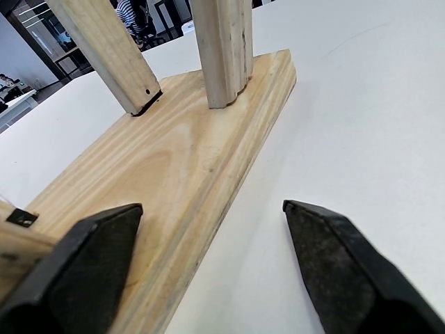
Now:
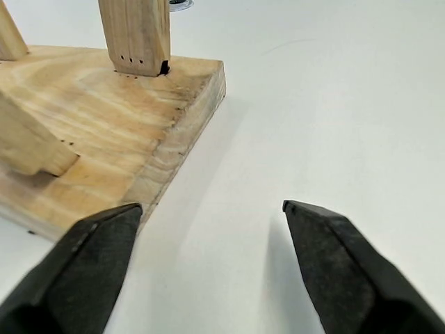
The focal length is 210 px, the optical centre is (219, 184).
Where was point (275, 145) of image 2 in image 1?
[366, 150]
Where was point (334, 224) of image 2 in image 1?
on the gripper
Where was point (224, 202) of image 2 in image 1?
hidden
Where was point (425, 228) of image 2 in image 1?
out of view
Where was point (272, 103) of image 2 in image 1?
[349, 100]
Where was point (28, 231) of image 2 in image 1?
hidden
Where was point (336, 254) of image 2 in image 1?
on the gripper
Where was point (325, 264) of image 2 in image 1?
on the gripper
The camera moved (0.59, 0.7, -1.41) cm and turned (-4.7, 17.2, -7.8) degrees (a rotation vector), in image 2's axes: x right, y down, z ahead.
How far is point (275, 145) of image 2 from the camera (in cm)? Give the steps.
In image 1: (366, 150)
Lens distortion: small
With the camera's turn undone = (366, 150) rotated by (4.7, -17.2, 7.8) degrees = (291, 152)
Disparity in x = 291 - 275 = 16 px
Pixels from centre = 291 - 219 = 72 px
Depth = (focal length * move right - pixels from centre * move ahead) / disparity = (210 * 0.59 - 72 * (-1.41)) / 16 = (123.9 - (-101.52)) / 16 = 225.42 / 16 = 14.1 cm
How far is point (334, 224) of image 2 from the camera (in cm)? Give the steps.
In image 1: it moves with the camera, so can't triangulate
Depth: about 6.7 cm
